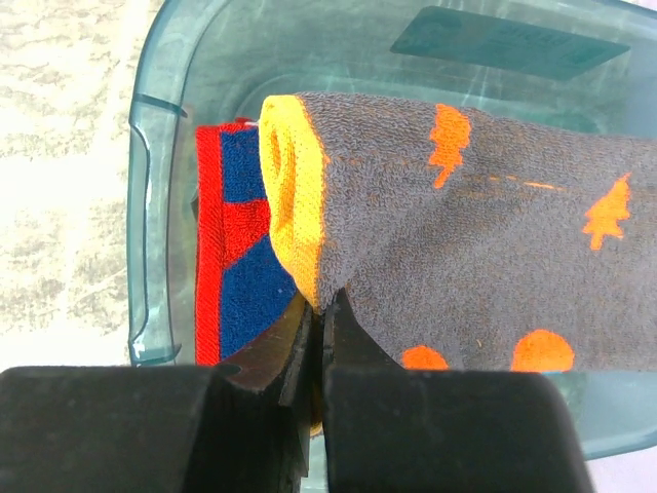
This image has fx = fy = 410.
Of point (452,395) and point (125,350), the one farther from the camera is point (125,350).
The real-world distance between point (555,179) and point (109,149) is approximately 229mm.
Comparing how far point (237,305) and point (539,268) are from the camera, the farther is point (539,268).
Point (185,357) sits 169mm from the camera.
